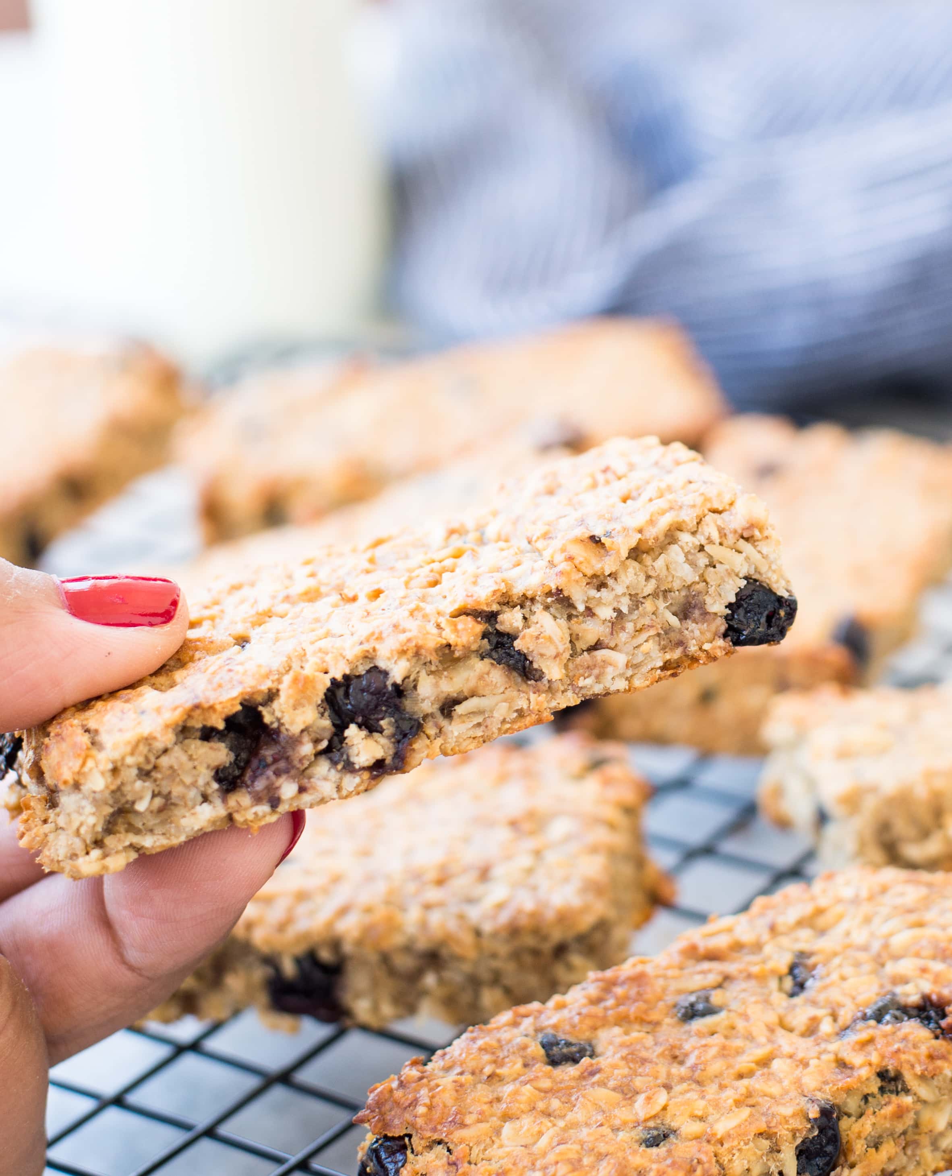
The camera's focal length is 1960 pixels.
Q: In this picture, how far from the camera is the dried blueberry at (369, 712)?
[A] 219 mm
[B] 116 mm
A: A
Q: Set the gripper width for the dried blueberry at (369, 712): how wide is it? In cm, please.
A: 1.1 cm.
